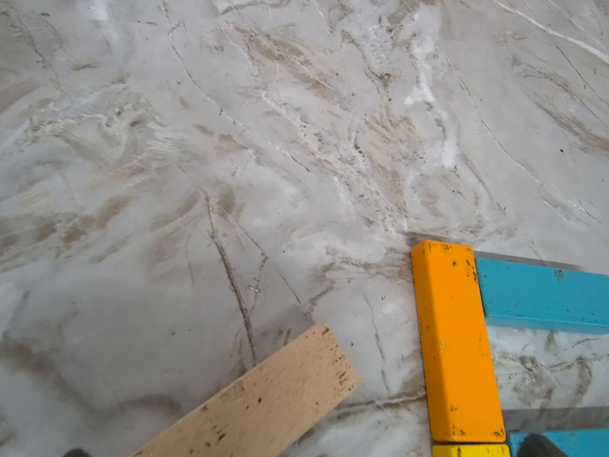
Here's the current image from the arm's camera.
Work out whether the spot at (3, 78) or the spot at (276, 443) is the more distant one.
spot at (3, 78)
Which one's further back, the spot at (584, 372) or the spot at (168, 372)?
spot at (584, 372)
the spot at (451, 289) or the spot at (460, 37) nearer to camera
spot at (451, 289)
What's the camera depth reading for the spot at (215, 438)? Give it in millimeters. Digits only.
143
